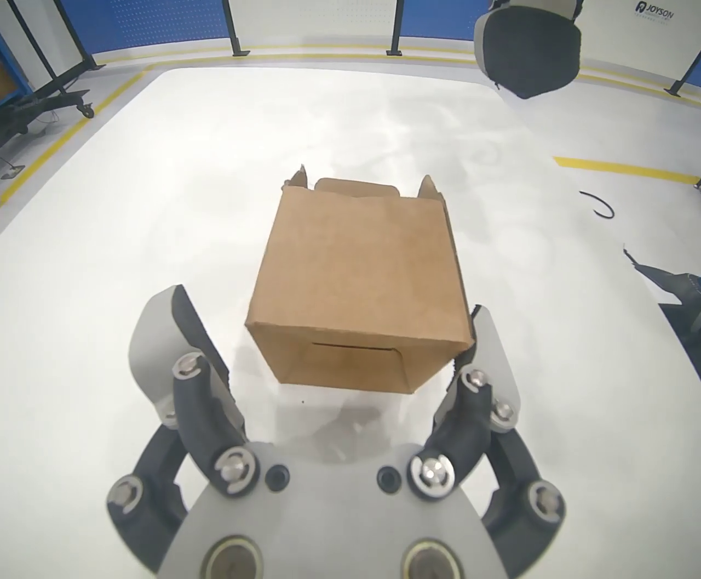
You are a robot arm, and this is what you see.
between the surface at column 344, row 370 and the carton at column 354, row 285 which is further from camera The surface at column 344, row 370
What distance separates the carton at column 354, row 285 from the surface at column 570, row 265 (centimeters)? About 23.4 cm
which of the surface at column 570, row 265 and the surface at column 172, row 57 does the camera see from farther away The surface at column 172, row 57
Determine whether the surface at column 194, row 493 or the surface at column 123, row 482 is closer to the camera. The surface at column 123, row 482
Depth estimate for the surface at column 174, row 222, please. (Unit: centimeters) About 23.1 cm
